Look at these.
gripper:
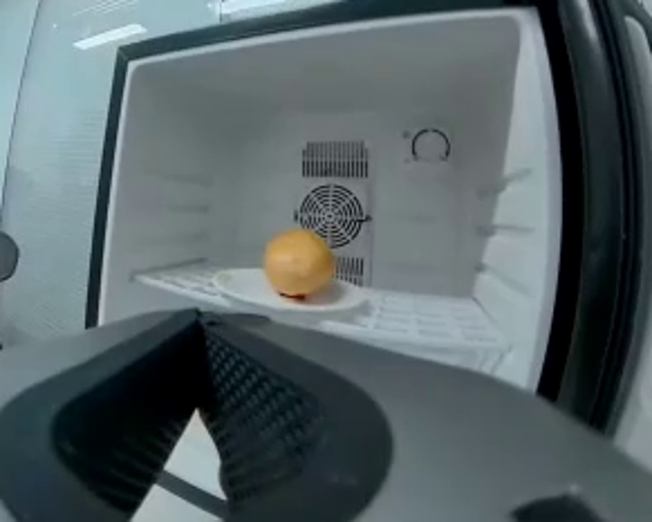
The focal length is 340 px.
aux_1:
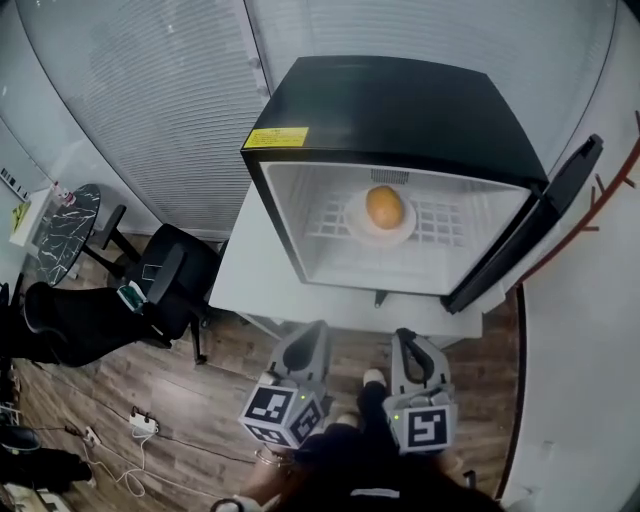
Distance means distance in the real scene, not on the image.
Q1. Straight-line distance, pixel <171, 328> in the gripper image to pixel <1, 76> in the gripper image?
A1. Roughly 195.6 centimeters

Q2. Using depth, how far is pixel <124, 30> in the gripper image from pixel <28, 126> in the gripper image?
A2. Roughly 65.0 centimeters

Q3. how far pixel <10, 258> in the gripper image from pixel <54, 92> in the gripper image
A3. Roughly 132.6 centimeters

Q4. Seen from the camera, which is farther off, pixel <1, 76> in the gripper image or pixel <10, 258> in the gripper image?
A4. Pixel <1, 76> in the gripper image

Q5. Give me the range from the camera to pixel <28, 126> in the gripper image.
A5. Roughly 94.6 centimeters

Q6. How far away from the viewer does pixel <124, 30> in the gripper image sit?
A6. Roughly 78.9 centimeters

